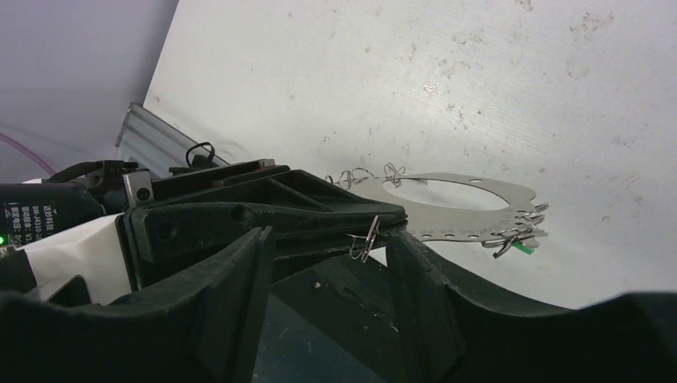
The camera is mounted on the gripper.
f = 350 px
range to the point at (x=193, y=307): 6.8 centimeters
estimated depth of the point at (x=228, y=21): 54.7 centimeters
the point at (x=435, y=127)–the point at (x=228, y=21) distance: 37.0 centimeters
